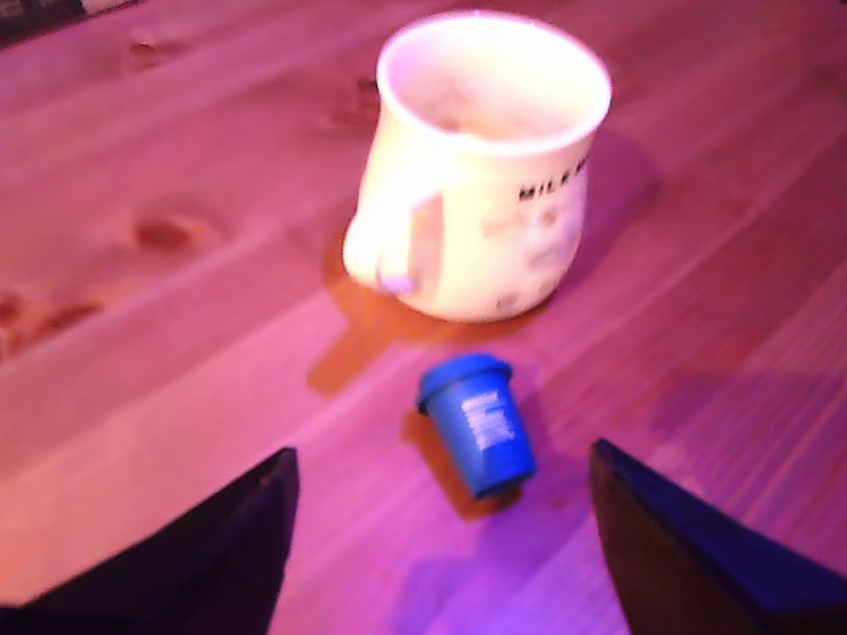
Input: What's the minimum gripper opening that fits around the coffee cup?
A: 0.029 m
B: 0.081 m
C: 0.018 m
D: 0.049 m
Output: B: 0.081 m
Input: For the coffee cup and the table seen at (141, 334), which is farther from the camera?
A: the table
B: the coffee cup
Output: A: the table
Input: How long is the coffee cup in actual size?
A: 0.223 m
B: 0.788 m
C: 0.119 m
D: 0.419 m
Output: C: 0.119 m
